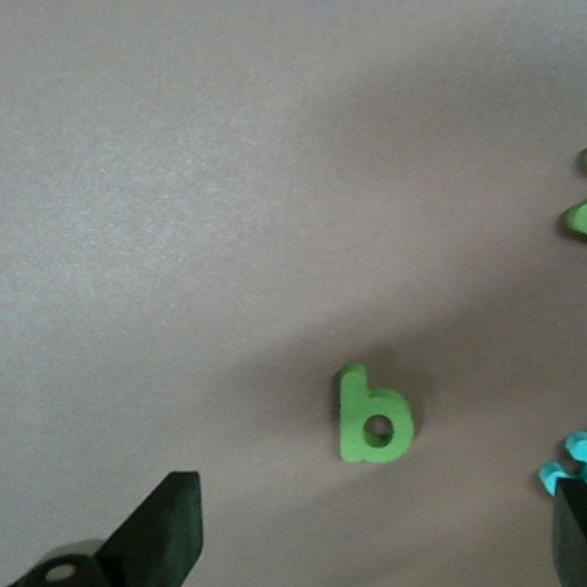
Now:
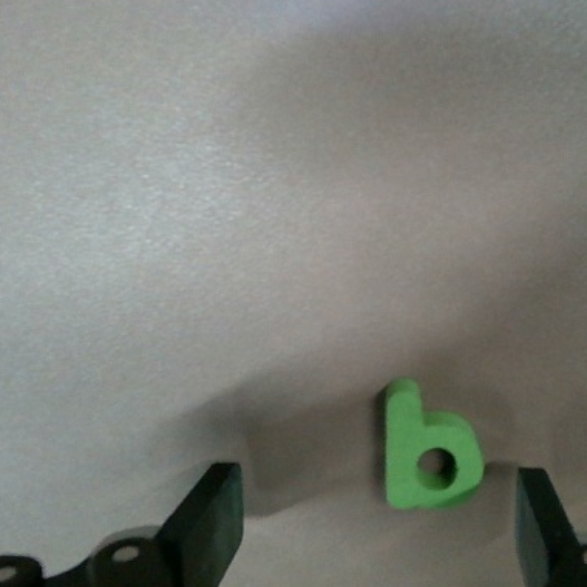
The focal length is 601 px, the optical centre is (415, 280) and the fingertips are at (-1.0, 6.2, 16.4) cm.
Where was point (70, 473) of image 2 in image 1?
[96, 435]
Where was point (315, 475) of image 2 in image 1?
[284, 435]
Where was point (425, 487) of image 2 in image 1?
[370, 445]
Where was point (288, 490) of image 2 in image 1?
[262, 447]
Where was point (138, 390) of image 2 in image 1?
[152, 370]
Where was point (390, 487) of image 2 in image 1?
[343, 446]
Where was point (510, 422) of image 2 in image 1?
[435, 396]
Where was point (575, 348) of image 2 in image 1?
[483, 341]
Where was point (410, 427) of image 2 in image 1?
[358, 399]
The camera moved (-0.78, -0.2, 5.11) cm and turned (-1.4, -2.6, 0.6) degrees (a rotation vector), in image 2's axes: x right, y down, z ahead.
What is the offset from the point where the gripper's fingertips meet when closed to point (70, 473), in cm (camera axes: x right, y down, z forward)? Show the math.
Same point in image 1: (96, 435)
Lens distortion: small
Without the rotation = (96, 435) rotated by (1.4, 2.6, -0.6) degrees = (133, 419)
Disparity in x = 133 − 70 = 63 px
Pixels from centre = 133 − 415 = -282 px
Depth = (focal length × move right − pixels from centre × move ahead) ÷ disparity = (601 × (-0.78) − (-282) × 5.11) ÷ 63 = (-468.78 − (-1441.02)) ÷ 63 = 972.24 ÷ 63 = 15.4 cm
Right of the camera ≈ -9.0 cm
Down from the camera ≈ 5.0 cm
From the fingertips = (right, down, depth) − fingertips = (-9.0, 5.0, 15.4) − (-1.0, 6.2, 16.4) = (-8.0, -1.2, -1.0) cm
If I closed now, would that point be between the fingertips? no
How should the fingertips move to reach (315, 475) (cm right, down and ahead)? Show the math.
Same point in image 1: (284, 435)
Lens distortion: small
Without the rotation = (284, 435) rotated by (1.4, 2.6, -0.6) degrees = (315, 419)
Disparity in y = 419 − 475 = -56 px
Pixels from centre = 419 − 280 = 139 px
Depth = (focal length × move down − pixels from centre × move ahead) ÷ disparity = (601 × (-0.2) − 139 × 5.11) ÷ (-56) = (-120.2 − 710.29) ÷ (-56) = -830.49 ÷ (-56) = 14.8 cm
Right of the camera = (x − centre x) × depth ÷ focal length = (315 − 415) × 14.8 ÷ 601 = -2.5 cm
Down from the camera = (y − centre y) × depth ÷ focal length = (475 − 280) × 14.8 ÷ 601 = 4.8 cm
From the fingertips = (right, down, depth) − fingertips = (-2.5, 4.8, 14.8) − (-1.0, 6.2, 16.4) = (-1.5, -1.4, -1.6) cm
If I closed now, would that point be between the fingertips? maybe
